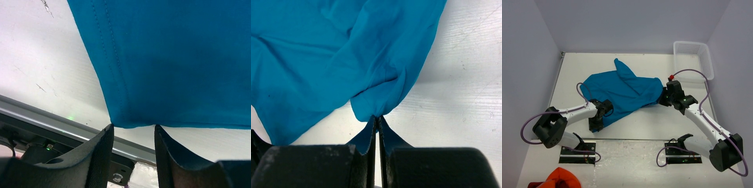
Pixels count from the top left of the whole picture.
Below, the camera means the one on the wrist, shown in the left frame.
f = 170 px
How far does the TCP still need to travel forward to reach the level of the t-shirt seen at column 183, row 58, in centimeters?
0.7 centimeters
How far across, left or right, is the t-shirt seen at column 183, row 58 from the jaws?
A. left by 3.2 centimeters
B. right by 3.2 centimeters
B
